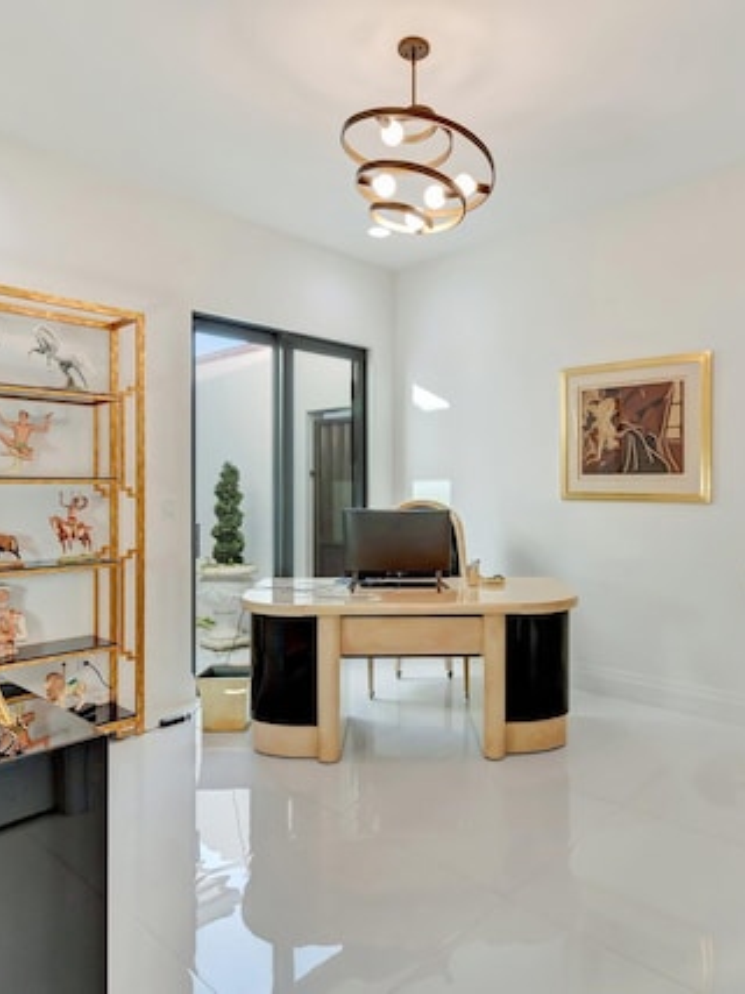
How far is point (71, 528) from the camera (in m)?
3.600
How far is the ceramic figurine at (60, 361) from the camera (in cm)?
335.7
